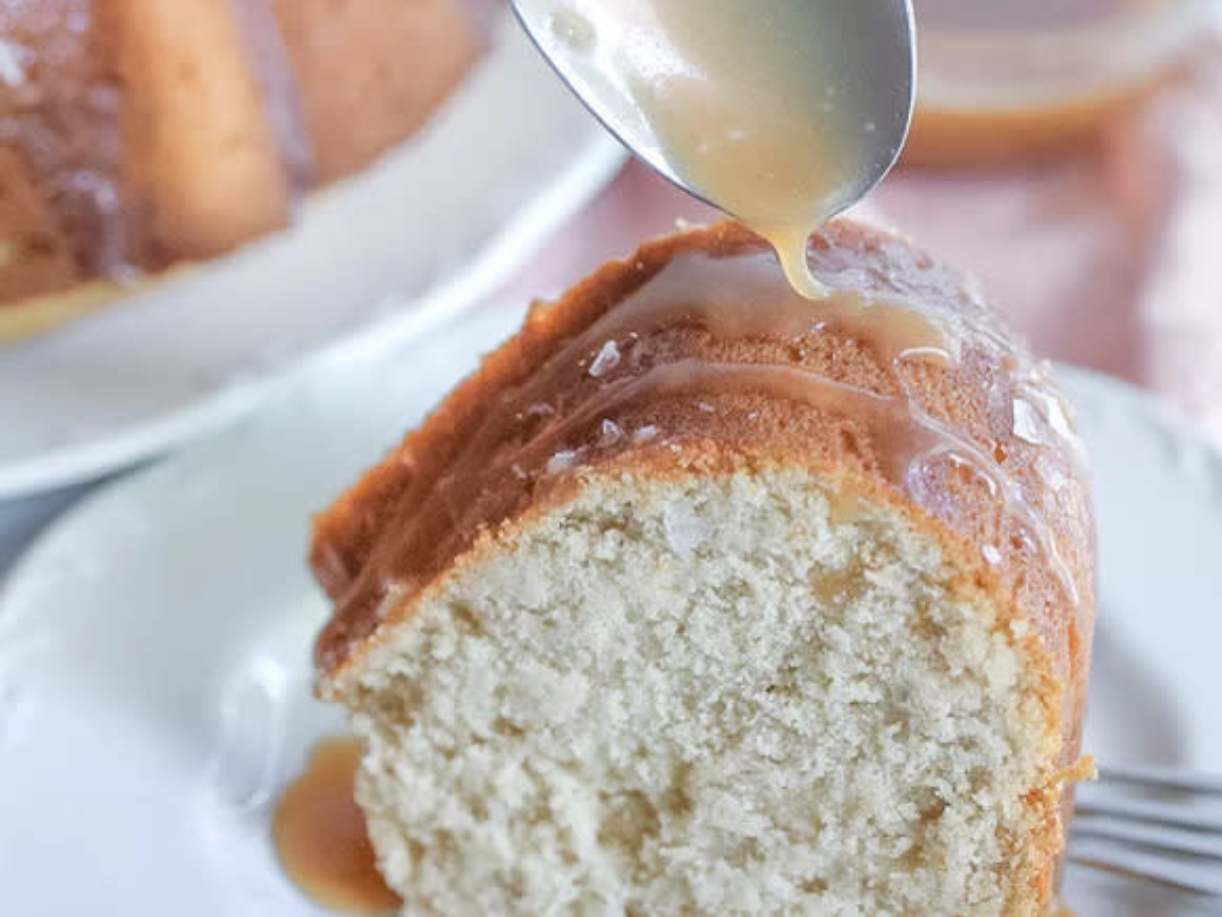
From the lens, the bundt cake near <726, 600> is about 31 cm away.
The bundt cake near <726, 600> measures 8 cm across.
